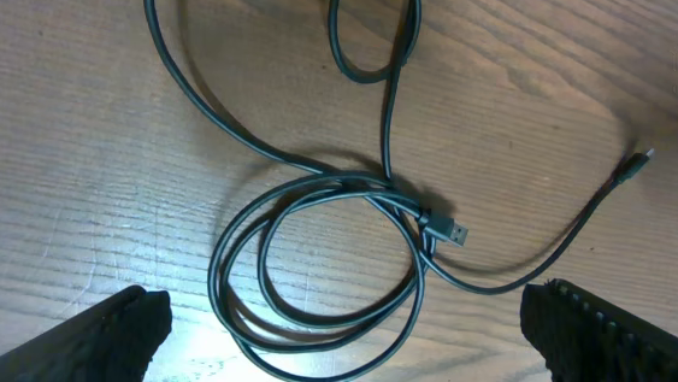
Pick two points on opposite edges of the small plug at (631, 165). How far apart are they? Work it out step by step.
Physical span ≈ 3.0 cm
Endpoints: (616, 181), (644, 153)
Span in pixels = √((644 - 616)² + (181 - 153)²) = 40 px
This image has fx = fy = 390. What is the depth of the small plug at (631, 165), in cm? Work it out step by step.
Depth = focal length · physical span / span in pixels = 390 · 3.0 / 40 = 29.2 cm
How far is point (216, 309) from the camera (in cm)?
21.1
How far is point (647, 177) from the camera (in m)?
0.297
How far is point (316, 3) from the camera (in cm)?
21.6
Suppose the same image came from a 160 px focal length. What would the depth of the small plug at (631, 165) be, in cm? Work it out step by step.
Depth = focal length · physical span / span in pixels = 160 · 3.0 / 40 = 12.0 cm
